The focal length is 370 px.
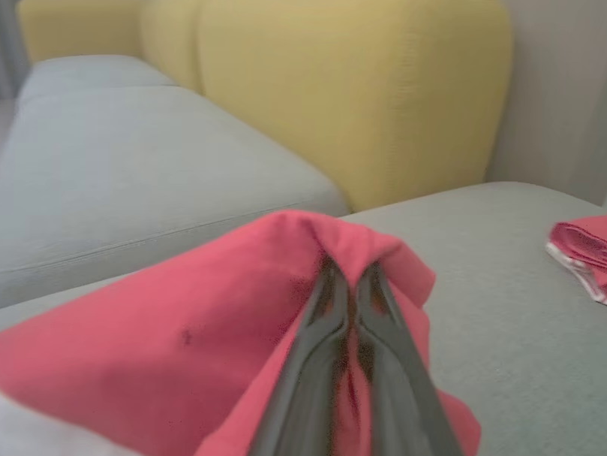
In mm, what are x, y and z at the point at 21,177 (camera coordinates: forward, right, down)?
(662, -471, -84)

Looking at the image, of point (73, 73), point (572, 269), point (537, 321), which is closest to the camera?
point (537, 321)

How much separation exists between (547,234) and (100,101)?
1.18 metres

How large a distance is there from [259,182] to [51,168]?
1.176 ft

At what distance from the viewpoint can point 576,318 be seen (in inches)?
11.71

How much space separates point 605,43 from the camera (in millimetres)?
542

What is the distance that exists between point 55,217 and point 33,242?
0.159 ft

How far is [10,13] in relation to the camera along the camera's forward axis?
2.82 meters

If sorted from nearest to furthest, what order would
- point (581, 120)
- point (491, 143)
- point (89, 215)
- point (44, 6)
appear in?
point (89, 215) → point (581, 120) → point (491, 143) → point (44, 6)

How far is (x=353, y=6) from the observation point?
2.105ft

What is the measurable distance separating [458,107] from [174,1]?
5.011 ft

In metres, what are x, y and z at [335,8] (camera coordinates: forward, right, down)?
(0.687, 0.059, -0.411)

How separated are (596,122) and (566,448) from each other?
2.054ft

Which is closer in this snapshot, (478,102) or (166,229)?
(166,229)

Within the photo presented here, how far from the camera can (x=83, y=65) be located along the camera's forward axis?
1943mm

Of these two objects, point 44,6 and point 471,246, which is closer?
point 471,246

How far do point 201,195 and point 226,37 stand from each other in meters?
0.77

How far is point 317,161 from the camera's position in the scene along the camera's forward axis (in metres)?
0.82

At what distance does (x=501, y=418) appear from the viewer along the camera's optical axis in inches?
8.74

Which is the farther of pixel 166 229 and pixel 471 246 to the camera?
pixel 166 229

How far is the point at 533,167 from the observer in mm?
698

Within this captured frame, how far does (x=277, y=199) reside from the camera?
2.023 feet

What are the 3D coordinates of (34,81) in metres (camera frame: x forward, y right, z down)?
(1.595, -1.087, -0.593)
